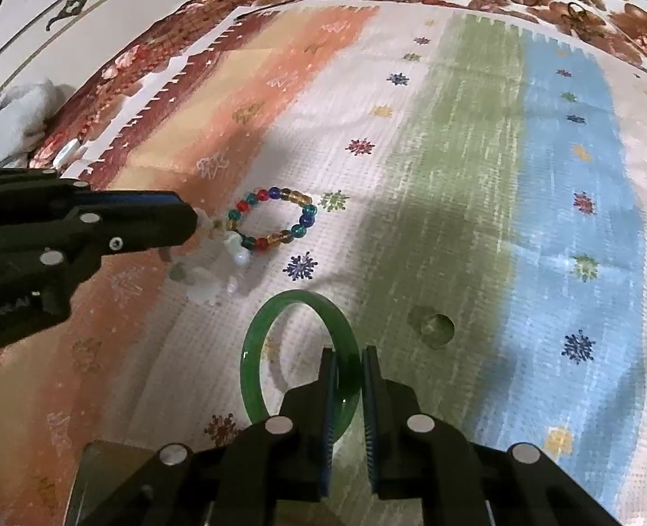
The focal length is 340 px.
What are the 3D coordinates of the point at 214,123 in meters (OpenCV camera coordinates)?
(-0.120, -0.151, 0.334)

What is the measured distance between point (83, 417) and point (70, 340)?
0.069 metres

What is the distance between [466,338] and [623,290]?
128 mm

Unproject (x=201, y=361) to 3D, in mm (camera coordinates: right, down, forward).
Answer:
(-81, 63, 205)

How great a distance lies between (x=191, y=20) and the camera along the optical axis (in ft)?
1.814

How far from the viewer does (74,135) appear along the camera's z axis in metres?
0.412

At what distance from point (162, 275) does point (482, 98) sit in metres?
0.333

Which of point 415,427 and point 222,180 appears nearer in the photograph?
point 415,427

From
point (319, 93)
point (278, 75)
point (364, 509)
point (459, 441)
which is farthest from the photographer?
point (278, 75)

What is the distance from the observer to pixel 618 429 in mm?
127

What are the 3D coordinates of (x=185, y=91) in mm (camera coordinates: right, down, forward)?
(-194, -236, 398)

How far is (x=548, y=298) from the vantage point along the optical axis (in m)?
0.181

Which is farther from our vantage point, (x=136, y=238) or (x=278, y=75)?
(x=278, y=75)

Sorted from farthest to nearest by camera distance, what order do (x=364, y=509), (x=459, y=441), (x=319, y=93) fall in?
1. (x=319, y=93)
2. (x=364, y=509)
3. (x=459, y=441)

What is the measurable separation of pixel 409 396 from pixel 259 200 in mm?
207

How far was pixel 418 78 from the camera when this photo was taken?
0.313 metres

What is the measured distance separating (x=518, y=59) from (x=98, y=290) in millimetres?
517

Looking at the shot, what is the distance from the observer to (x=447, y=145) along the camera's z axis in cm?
25.9

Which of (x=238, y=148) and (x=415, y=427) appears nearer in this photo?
(x=415, y=427)

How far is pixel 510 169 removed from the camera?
23.6 cm

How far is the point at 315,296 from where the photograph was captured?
0.143m

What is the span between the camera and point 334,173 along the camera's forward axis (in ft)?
0.869

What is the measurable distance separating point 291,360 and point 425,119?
0.763ft
